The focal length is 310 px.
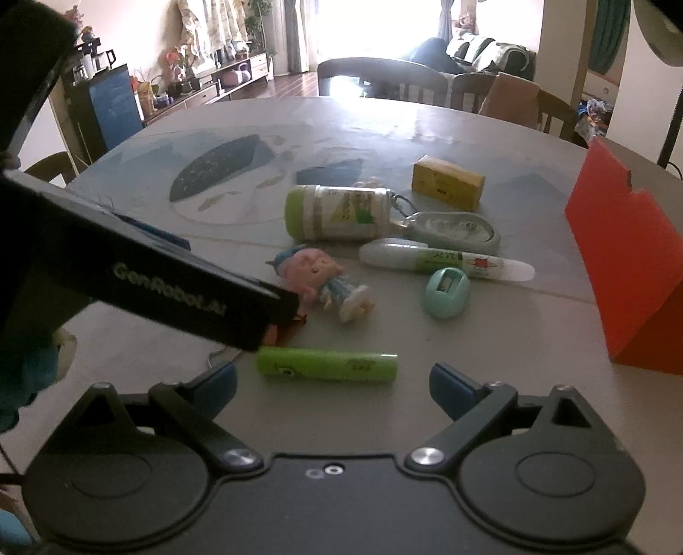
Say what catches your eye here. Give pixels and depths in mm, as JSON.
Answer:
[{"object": "green stick", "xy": [326, 363], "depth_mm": 157}]

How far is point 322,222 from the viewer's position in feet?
0.702

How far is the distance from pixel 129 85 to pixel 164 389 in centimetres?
237.8

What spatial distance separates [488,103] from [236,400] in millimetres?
1004

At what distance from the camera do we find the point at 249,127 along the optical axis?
16.75 inches

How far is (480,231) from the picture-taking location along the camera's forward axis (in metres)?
0.230

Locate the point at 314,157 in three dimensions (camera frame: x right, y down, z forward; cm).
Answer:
(-2.0, -14.7, 33.9)

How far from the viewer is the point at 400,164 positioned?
323 mm

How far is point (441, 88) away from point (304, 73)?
11.960 ft

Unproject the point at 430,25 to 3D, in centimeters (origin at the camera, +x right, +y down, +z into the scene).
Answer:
(121.7, -323.3, 277.4)

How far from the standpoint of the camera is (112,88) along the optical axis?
4.444 feet

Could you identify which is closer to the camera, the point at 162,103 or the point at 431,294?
the point at 431,294

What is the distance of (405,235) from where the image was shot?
23.2 centimetres

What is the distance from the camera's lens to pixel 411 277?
0.696 ft

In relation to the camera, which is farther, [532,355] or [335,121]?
[335,121]

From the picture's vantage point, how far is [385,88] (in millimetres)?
831

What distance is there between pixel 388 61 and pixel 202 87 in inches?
91.69

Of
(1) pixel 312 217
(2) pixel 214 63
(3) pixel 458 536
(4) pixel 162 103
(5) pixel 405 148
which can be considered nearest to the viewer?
(3) pixel 458 536
